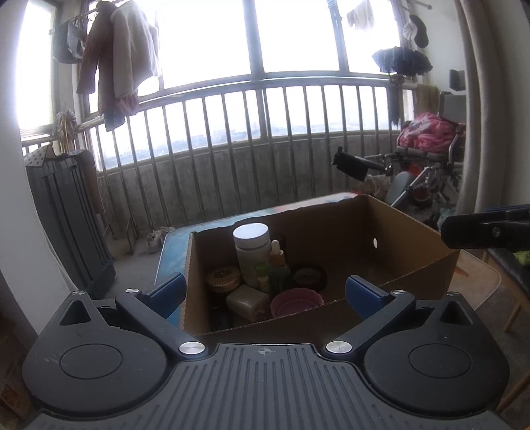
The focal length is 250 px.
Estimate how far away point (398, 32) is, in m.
1.408
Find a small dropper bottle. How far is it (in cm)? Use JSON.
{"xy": [276, 256], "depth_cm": 33.0}
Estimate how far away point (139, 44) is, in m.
0.902
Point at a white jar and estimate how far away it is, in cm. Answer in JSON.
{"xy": [251, 248], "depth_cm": 33.0}
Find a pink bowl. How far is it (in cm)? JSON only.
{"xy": [296, 303], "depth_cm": 32.4}
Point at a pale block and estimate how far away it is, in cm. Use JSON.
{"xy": [246, 301], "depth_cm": 32.1}
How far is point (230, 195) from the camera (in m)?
1.779
